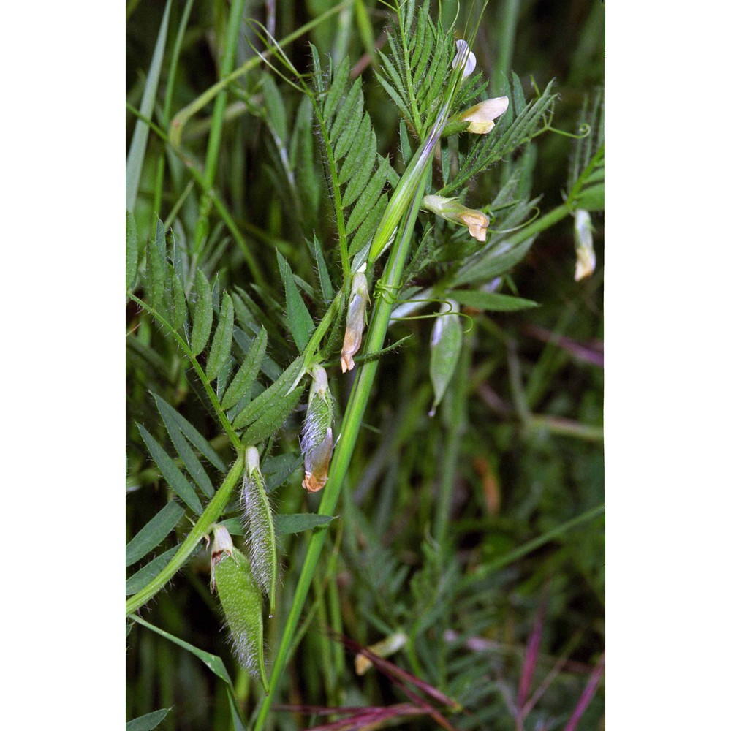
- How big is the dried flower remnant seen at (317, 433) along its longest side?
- 1.0 in
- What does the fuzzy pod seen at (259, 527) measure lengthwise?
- 1.3 in
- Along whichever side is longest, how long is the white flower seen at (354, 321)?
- 0.8 in
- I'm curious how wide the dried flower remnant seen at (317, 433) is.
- 0.2 in
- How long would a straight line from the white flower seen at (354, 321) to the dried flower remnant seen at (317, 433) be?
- 0.9 in
